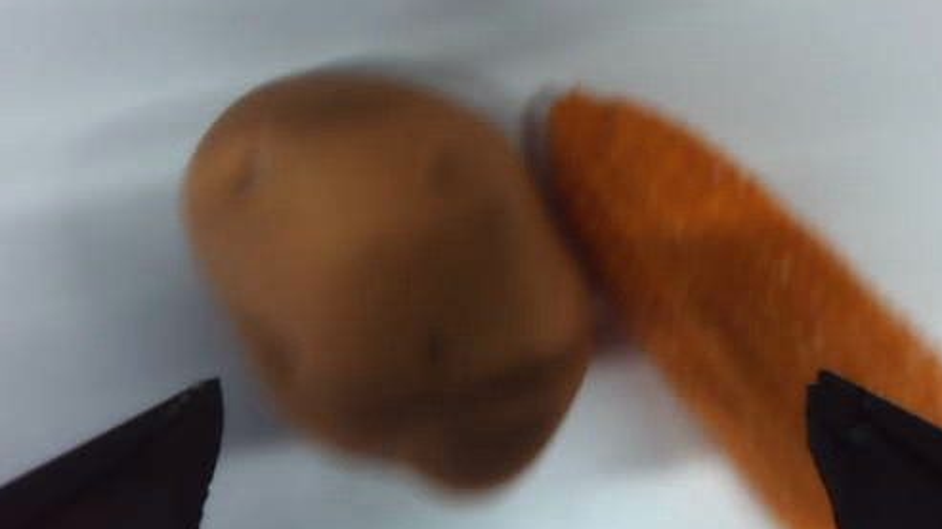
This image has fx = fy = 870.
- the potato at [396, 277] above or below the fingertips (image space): above
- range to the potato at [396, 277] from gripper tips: 3.4 cm
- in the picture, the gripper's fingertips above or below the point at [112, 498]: above
